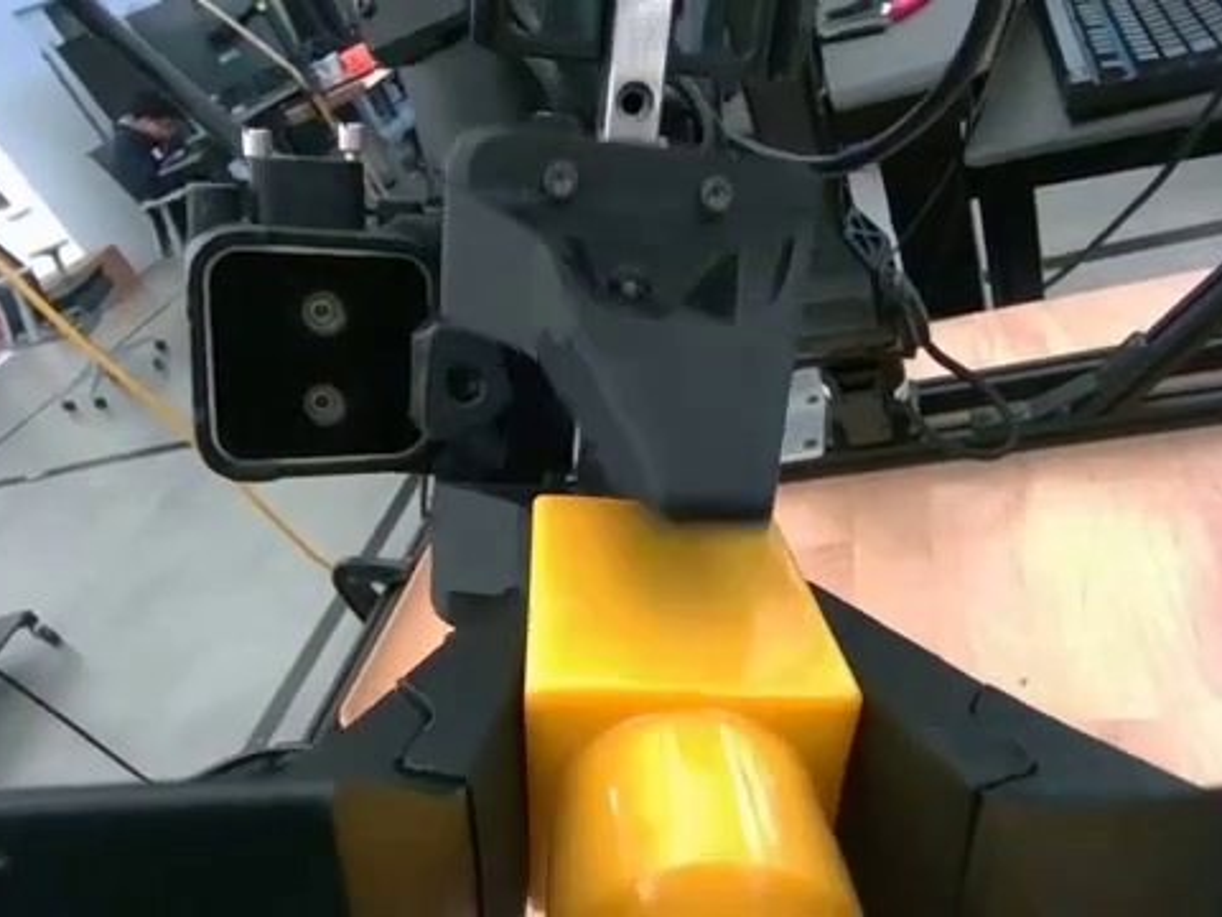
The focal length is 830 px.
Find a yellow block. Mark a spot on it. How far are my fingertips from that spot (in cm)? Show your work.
Where the fingertips would meet: at (661, 611), depth ≈ 11.0 cm
Yellow block: at (675, 625), depth ≈ 8.0 cm
Ahead = object depth - fingertip depth = 8.0 - 11.0 = -3.0 cm
Right of the fingertips ≈ -0.1 cm
Down from the fingertips ≈ -0.4 cm
Distance = √(ahead² + right² + down²) = √((-3.0)² + (-0.1)² + (-0.4)²) = 3.0 cm
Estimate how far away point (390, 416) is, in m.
0.171
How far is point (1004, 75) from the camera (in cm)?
83.7
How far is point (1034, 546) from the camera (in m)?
0.478
